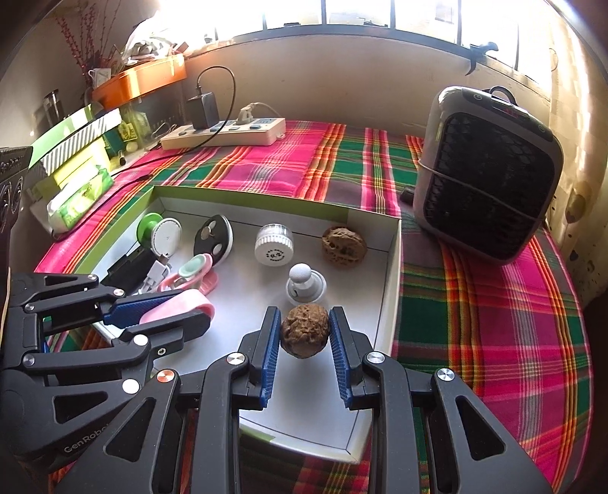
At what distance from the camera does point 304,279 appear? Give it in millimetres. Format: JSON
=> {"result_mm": 127}
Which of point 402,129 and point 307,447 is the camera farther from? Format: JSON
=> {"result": "point 402,129"}
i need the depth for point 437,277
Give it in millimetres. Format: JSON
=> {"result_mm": 159}
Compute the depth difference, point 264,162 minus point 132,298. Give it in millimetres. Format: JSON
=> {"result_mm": 183}
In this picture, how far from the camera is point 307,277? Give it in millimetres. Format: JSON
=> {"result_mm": 127}
